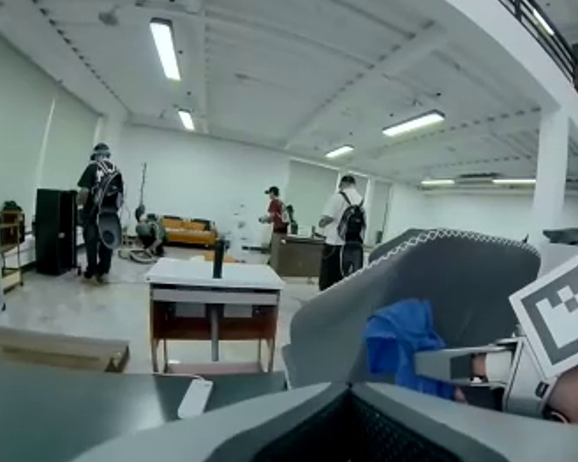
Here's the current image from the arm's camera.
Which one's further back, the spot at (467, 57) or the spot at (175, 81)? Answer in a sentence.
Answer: I think the spot at (175, 81).
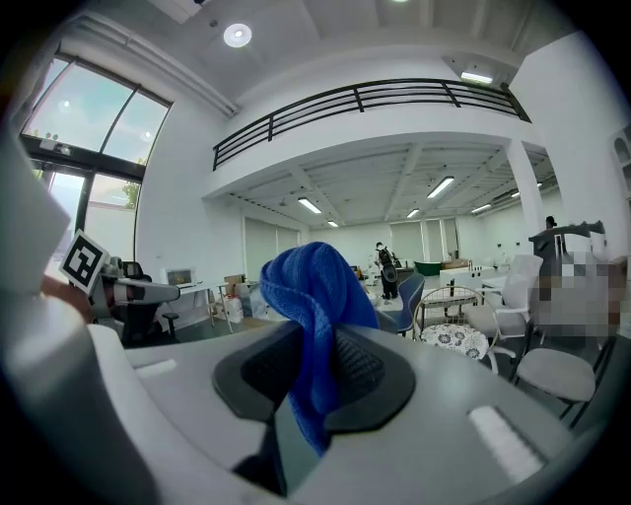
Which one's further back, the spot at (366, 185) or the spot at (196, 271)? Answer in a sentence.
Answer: I think the spot at (366, 185).
